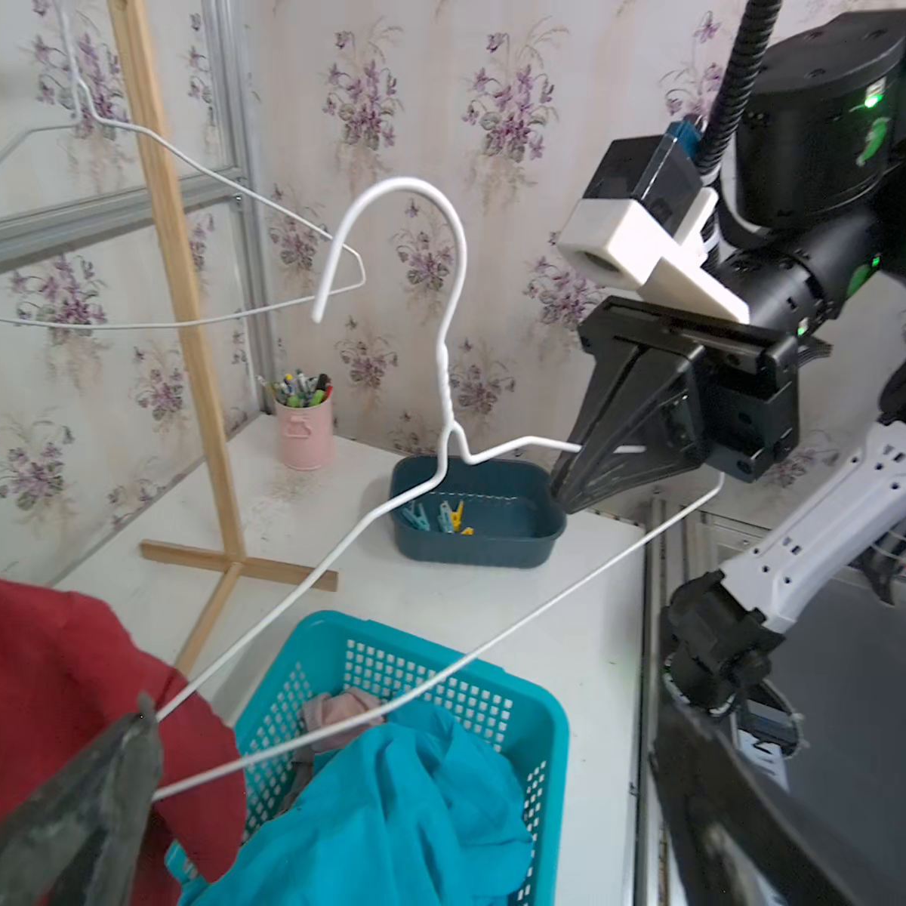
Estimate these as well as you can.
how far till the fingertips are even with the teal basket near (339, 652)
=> About 30.4 centimetres.
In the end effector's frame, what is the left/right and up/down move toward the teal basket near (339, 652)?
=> Move 6.9 centimetres to the left and 31.3 centimetres down.
